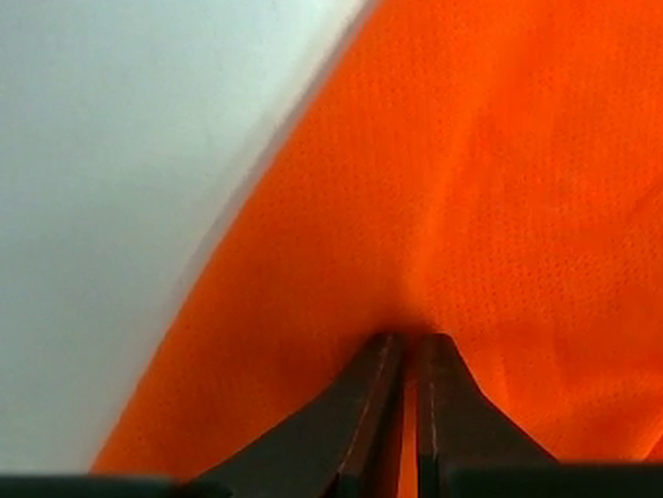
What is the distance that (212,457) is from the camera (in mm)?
145

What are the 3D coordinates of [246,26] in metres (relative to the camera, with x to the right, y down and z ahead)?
(-0.013, -0.034, 0.121)

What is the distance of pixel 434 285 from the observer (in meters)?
0.140

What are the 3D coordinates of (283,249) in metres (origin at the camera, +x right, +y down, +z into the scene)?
(-0.008, 0.000, 0.134)

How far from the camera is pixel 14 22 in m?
0.118

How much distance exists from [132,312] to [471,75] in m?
0.071

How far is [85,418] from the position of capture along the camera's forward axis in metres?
0.145

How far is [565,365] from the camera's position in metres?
0.147

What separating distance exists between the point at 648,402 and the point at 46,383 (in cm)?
11.6

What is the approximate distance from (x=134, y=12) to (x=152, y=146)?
2.0 cm

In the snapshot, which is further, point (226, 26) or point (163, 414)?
point (163, 414)

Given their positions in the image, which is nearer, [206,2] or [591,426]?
[206,2]

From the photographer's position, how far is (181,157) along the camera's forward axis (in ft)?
0.420

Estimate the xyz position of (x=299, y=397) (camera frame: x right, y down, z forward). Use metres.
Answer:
(-0.006, 0.027, 0.143)

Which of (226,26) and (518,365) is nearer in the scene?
(226,26)

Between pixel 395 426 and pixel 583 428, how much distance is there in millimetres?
52

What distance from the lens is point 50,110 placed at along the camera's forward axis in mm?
123

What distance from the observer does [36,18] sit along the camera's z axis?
118 mm

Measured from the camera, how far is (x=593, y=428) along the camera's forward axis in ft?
0.500

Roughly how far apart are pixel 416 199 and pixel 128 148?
0.047 metres

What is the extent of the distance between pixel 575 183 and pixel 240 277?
62 mm
